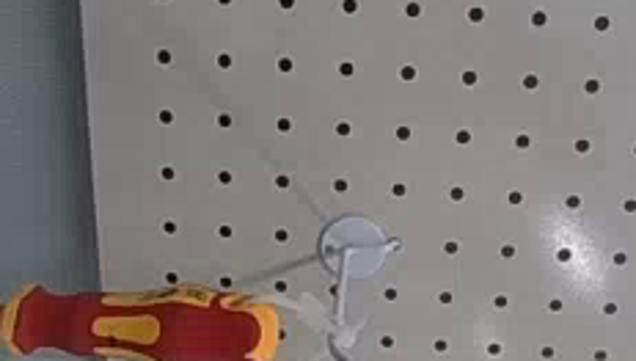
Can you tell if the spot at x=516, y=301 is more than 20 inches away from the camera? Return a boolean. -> false
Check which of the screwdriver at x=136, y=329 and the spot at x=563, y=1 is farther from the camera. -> the spot at x=563, y=1
